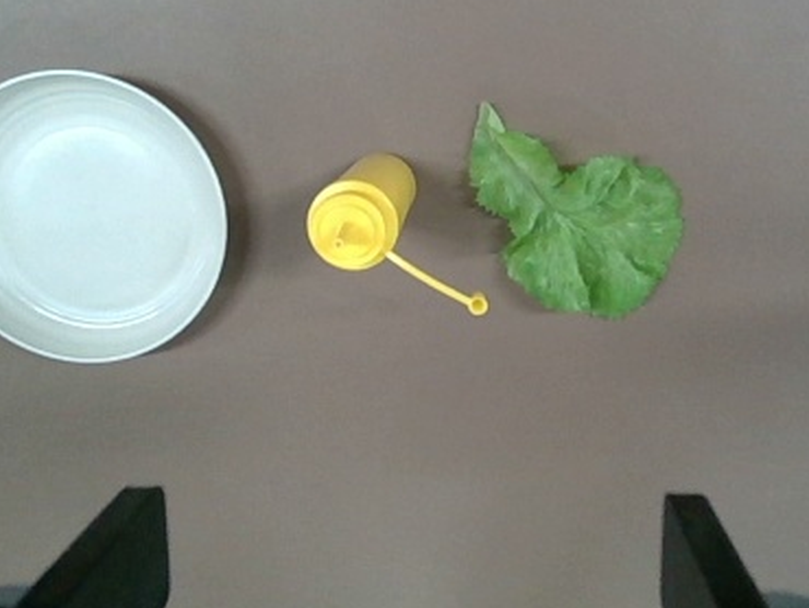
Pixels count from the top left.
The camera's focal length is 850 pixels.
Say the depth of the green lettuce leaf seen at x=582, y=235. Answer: 56.5 cm
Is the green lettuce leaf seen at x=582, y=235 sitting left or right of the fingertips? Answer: right
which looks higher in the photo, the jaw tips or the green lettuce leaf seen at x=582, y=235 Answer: the green lettuce leaf seen at x=582, y=235
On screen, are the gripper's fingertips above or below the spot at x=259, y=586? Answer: above
